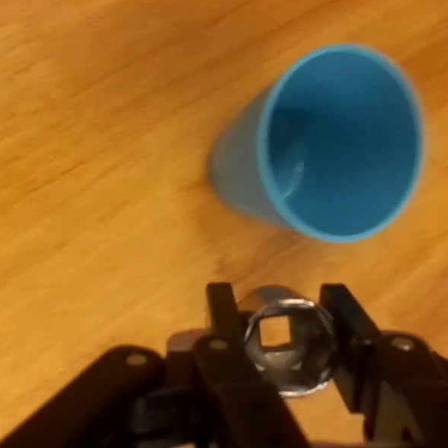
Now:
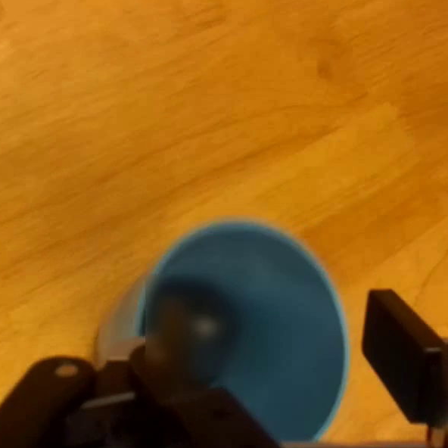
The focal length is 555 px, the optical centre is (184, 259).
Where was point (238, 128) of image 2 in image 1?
out of view
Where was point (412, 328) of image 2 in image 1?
on the gripper
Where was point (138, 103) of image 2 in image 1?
out of view
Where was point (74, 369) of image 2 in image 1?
on the gripper
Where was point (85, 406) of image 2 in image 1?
on the gripper
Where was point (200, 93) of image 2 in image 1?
out of view
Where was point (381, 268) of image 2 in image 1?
out of view
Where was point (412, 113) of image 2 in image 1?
out of view
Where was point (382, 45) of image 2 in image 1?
out of view
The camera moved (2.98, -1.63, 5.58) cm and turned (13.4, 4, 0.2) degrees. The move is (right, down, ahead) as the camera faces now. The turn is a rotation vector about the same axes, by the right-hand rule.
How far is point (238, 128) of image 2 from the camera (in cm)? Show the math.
Match in image 1: out of view, so can't triangulate
Depth ≈ 27.4 cm
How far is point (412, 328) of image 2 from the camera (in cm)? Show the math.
Match in image 1: it moves with the camera, so can't triangulate
Depth ≈ 14.1 cm
